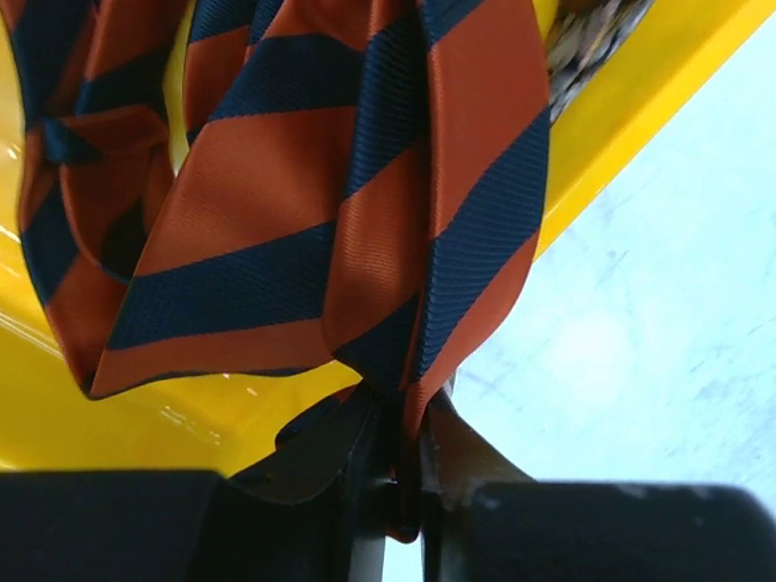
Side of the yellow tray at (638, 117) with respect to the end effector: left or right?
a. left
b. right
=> b
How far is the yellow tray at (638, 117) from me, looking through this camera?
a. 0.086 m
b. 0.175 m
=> b
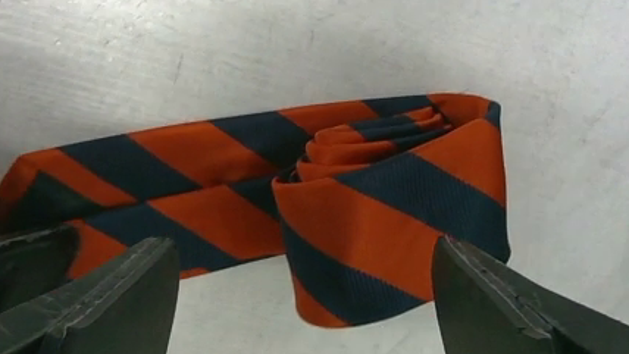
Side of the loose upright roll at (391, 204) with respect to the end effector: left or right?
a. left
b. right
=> b
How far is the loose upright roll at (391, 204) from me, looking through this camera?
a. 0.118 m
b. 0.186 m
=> b
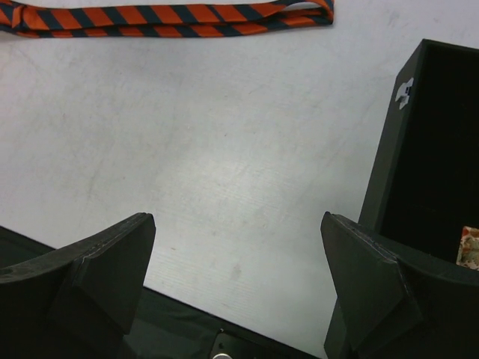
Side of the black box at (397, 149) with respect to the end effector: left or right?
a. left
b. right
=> b
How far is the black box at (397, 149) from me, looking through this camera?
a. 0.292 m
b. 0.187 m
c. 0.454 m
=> a
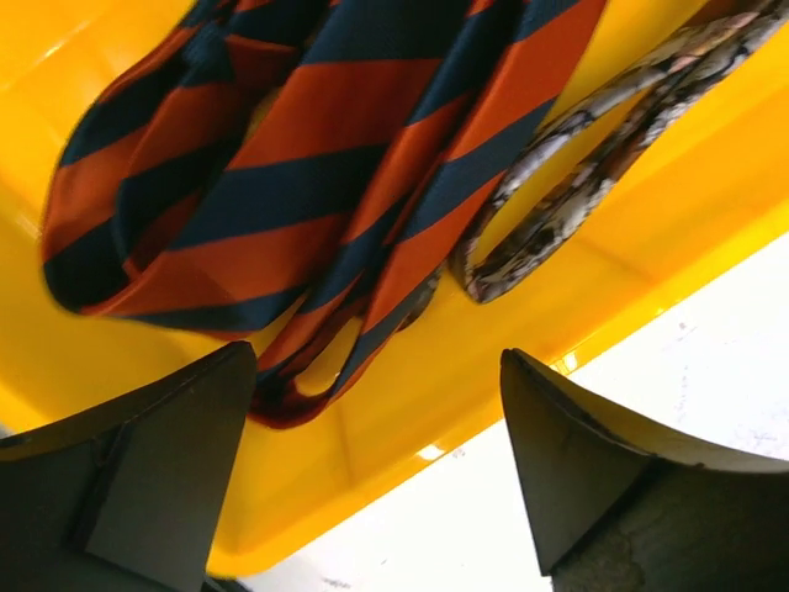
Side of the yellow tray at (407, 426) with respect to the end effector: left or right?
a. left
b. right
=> b
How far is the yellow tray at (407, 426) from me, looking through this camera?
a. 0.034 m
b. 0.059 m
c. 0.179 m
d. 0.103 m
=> c
